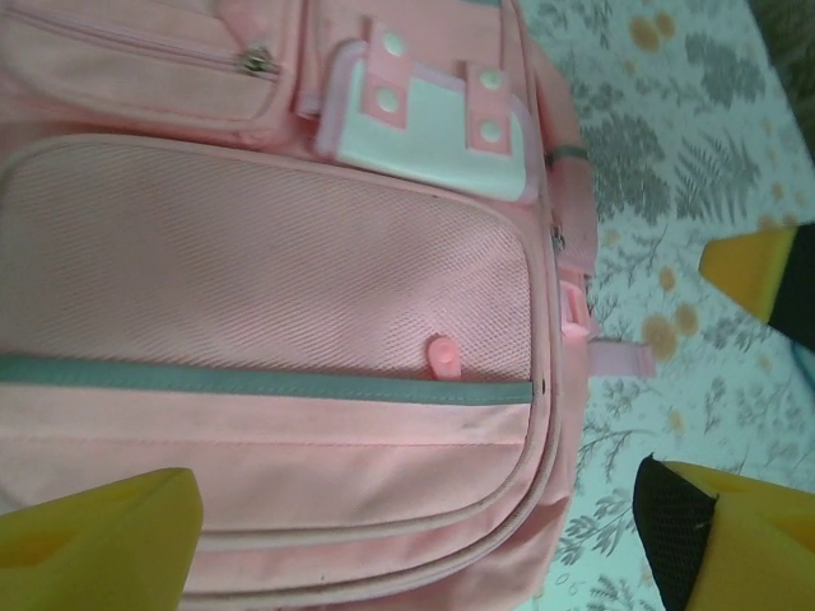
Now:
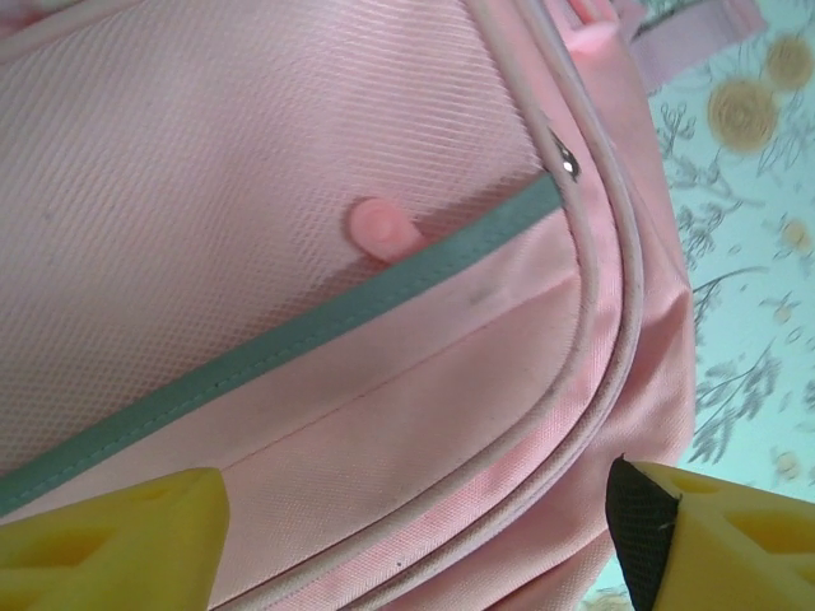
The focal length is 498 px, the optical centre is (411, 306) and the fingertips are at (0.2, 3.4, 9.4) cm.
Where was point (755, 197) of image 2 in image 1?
[658, 389]
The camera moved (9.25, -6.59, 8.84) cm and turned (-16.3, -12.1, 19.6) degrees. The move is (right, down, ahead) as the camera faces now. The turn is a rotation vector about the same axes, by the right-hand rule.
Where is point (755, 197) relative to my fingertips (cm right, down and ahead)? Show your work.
Match in image 1: (658, 389)
Lens distortion: small
With the camera's turn undone = (658, 389) rotated by (16.3, 12.1, -19.6) degrees = (803, 127)
Disparity in y = 127 − 197 = -70 px
Pixels from centre = 127 − 306 = -179 px
Depth = (focal length × move down − pixels from centre × move ahead) / disparity = (498 × (-6.59) − (-179) × 8.84) / (-70) = (-3281.82 − (-1582.36)) / (-70) = -1699.46 / (-70) = 24.3 cm
Right of the camera ≈ 17.0 cm
Down from the camera ≈ -5.4 cm
From the fingertips = (right, down, depth) − fingertips = (17.0, -5.4, 24.3) − (0.2, 3.4, 9.4) = (16.8, -8.8, 14.9) cm
Between the fingers? no
